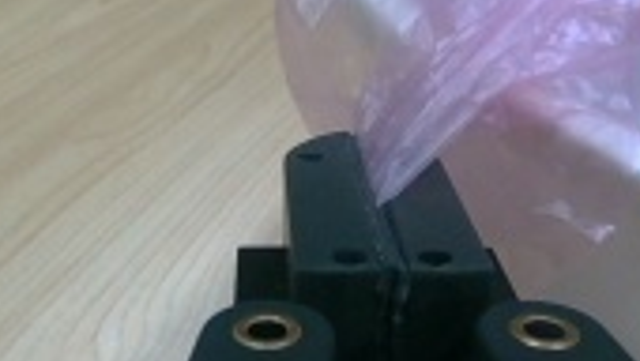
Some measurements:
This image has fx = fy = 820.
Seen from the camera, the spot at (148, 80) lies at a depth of 33.7 cm.
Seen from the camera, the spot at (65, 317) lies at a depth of 25.6 cm.
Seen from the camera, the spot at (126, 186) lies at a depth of 29.6 cm.
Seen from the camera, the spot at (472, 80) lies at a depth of 11.0 cm.
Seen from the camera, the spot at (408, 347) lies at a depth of 8.5 cm.
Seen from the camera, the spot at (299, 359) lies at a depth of 7.1 cm.
